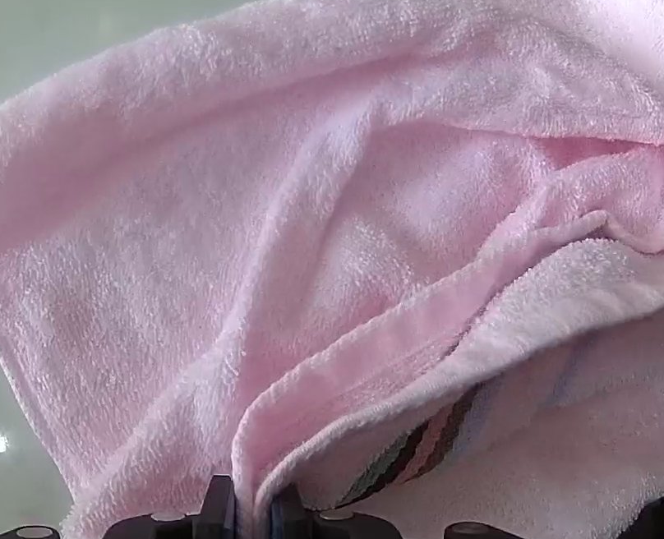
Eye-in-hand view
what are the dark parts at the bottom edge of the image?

the gripper's black fingers

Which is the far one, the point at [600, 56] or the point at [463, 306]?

point at [600, 56]

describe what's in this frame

A gripper is pinching the edge of a crumpled pink terry towel with a striped band, over a pale, smooth surface.

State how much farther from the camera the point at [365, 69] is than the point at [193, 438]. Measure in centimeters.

3.5

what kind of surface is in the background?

a smooth, pale grey-green surface

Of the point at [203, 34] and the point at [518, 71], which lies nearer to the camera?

point at [203, 34]

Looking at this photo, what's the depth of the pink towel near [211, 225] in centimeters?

18.6

